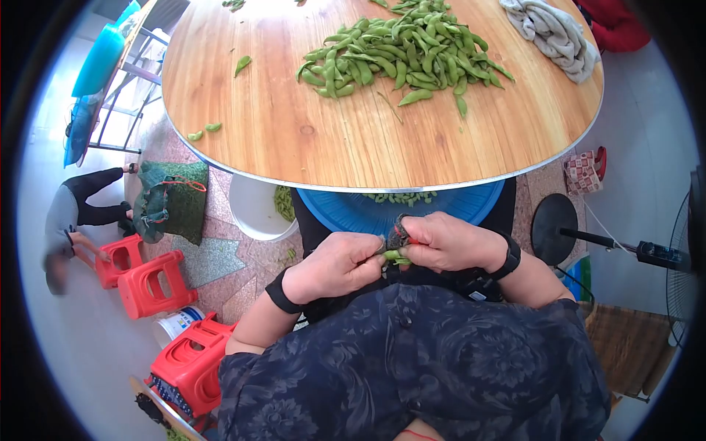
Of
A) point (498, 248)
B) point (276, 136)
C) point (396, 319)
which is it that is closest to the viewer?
point (396, 319)

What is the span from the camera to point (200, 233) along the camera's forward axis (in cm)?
115.9

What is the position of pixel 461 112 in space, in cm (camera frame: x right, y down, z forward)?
(12.1, -13.5, 23.1)

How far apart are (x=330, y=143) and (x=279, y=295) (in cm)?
19.8

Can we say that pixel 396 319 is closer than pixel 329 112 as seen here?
Yes

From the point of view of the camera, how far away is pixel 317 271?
25.0 cm

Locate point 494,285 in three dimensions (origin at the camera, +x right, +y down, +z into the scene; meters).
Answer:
(0.183, 0.086, 0.263)

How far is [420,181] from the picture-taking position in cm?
25.0

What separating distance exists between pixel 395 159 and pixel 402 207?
10.63 inches

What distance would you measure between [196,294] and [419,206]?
1586 mm

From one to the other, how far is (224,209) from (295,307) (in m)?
1.120

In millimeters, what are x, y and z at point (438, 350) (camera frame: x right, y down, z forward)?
(69, 115, 171)

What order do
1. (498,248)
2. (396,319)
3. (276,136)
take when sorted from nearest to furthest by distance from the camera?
1. (396,319)
2. (498,248)
3. (276,136)

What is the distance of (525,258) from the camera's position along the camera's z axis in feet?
0.794

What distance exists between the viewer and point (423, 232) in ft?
0.800

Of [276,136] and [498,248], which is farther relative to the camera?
[276,136]

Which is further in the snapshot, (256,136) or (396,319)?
(256,136)

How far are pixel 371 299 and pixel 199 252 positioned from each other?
1.410 metres

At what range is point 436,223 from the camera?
0.239m

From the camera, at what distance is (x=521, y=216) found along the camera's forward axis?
911mm

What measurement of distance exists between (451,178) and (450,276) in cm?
14.2

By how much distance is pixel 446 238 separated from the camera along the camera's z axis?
23.1 cm

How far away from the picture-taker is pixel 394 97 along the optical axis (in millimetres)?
243
